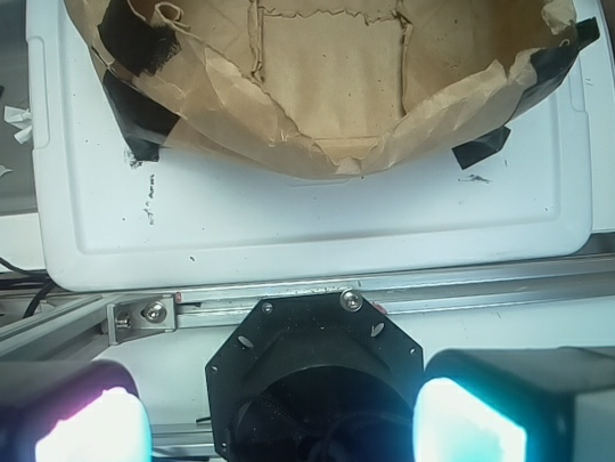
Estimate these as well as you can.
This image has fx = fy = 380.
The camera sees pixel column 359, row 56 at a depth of 27.9 cm.
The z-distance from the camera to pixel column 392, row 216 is 27.4 cm.
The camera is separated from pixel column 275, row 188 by 26.7 cm.
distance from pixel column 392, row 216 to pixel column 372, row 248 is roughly 2.7 cm
